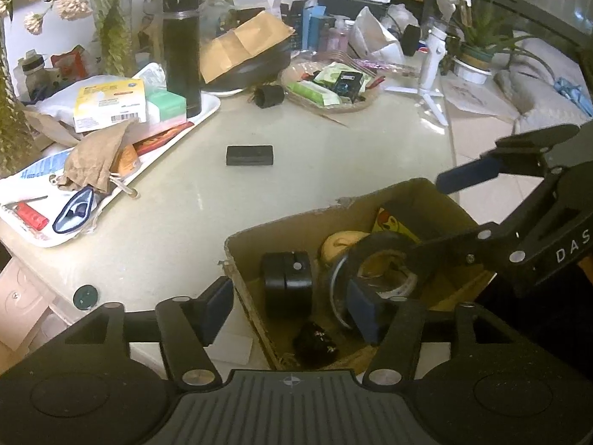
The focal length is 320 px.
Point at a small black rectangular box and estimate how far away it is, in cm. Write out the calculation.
Pixel: (249, 155)
Endpoints: (226, 155), (273, 155)
Size in the image = 273 - 226 = 47 px
Physical size ≈ 6.8 cm
Depth = focal length × physical size / size in the image = 320 × 6.8 / 47 = 46.3 cm
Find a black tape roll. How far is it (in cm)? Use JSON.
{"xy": [379, 251], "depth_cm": 25.2}
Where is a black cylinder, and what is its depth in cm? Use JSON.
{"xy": [286, 283], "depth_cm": 24.6}
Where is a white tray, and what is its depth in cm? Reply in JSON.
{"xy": [192, 124], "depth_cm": 48.8}
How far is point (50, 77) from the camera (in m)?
0.608
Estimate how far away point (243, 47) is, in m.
0.565
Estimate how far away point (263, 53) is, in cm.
59.9
